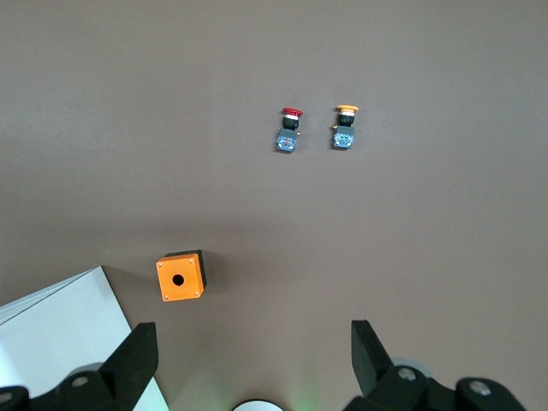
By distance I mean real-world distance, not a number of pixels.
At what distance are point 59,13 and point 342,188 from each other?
2.055ft

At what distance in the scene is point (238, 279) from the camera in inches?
26.69

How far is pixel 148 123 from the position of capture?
0.639 meters

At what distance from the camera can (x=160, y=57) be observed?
0.622 metres

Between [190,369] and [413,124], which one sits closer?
[413,124]

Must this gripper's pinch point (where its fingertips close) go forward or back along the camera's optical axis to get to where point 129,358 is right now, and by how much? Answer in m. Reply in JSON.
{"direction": "back", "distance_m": 0.042}

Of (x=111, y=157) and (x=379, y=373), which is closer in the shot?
(x=379, y=373)

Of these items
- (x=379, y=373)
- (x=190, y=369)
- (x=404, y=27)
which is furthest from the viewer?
(x=190, y=369)

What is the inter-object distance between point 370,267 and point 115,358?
61.1 cm

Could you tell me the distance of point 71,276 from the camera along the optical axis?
678mm

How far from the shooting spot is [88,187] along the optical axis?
2.151ft

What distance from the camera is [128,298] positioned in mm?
684

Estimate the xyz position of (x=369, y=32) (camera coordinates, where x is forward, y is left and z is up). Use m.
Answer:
(0.610, -0.173, 0.322)

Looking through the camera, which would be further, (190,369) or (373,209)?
(190,369)

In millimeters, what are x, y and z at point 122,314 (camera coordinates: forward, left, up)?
(679, 316, -223)

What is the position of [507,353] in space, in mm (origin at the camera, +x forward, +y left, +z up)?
(692, -488, -309)

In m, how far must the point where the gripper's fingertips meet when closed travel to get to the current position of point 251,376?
0.624

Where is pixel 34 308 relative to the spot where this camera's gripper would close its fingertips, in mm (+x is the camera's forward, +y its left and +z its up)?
(309, 337, -87)

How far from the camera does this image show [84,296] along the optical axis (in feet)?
1.919

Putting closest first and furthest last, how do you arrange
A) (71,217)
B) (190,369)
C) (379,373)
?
(379,373), (71,217), (190,369)

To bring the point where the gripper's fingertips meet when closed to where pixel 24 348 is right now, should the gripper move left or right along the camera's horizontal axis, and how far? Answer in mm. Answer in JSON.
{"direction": "left", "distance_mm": 320}

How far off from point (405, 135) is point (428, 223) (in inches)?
7.12

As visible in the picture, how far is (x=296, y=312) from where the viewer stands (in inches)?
27.02

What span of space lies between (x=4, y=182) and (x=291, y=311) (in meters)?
0.632

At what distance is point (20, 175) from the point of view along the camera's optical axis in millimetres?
653

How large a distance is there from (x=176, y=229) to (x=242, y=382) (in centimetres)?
35.8

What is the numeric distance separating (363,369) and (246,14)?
25.32 inches
